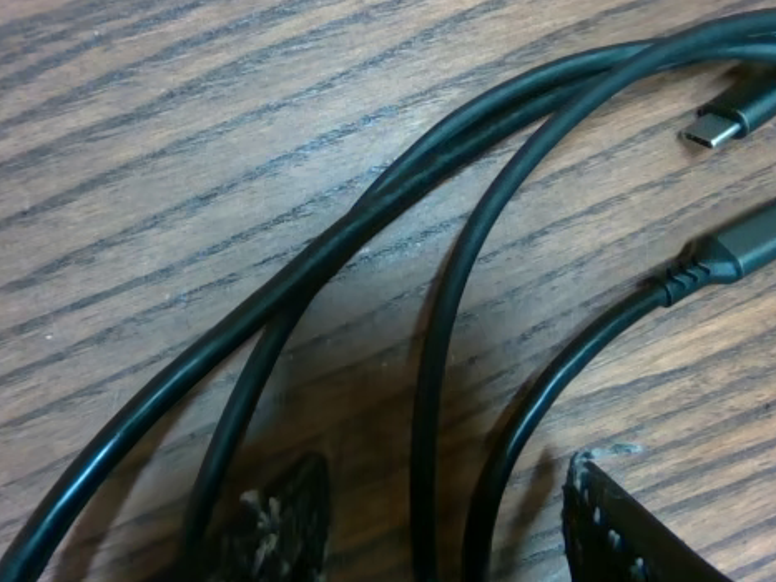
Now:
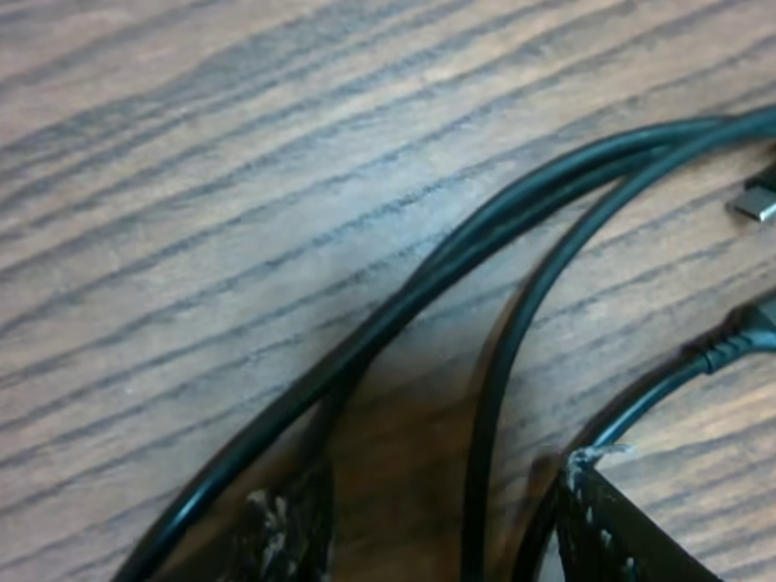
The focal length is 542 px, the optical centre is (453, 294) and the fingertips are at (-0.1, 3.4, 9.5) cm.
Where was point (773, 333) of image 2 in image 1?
[731, 263]
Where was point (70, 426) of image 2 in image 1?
out of view
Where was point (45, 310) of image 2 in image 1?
out of view
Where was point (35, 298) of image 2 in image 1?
out of view
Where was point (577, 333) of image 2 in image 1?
[528, 266]
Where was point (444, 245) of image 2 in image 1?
[386, 176]
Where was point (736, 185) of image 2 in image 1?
[689, 113]
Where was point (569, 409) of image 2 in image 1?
[520, 345]
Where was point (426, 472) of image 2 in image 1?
[373, 411]
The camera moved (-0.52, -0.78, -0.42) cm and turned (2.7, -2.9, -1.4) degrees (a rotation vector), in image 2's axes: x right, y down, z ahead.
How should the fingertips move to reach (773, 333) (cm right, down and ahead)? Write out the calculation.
Same point in image 1: (731, 263)
Lens distortion: small
Corrected for the turn = (731, 263) rotated by (-2.7, 2.9, 1.4) degrees = (767, 295)
Disparity in y = 295 − 333 = -38 px
Pixels from centre = 295 − 294 = 1 px
Depth = (focal length × move down − pixels from centre × move ahead) / disparity = (542 × (-0.78) − 1 × (-0.42)) / (-38) = (-422.76 − (-0.42)) / (-38) = -422.34 / (-38) = 11.1 cm
Right of the camera = (x − centre x) × depth / focal length = (773 − 453) × 11.1 / 542 = 6.6 cm
Down from the camera = (y − centre y) × depth / focal length = (333 − 294) × 11.1 / 542 = 0.8 cm
From the fingertips = (right, down, depth) − fingertips = (6.6, 0.8, 11.1) − (-0.1, 3.4, 9.5) = (6.7, -2.6, 1.6) cm
Between the fingers? no
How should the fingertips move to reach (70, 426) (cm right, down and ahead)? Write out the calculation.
Same point in image 1: out of view, so can't triangulate
Depth ≈ 9.8 cm
Right of the camera = (x − centre x) × depth / focal length = (70 − 453) × 9.8 / 542 = -6.9 cm
Down from the camera = (y − centre y) × depth / focal length = (426 − 294) × 9.8 / 542 = 2.4 cm
From the fingertips = (right, down, depth) − fingertips = (-6.9, 2.4, 9.8) − (-0.1, 3.4, 9.5) = (-6.8, -1.0, 0.3) cm
Between the fingers? no
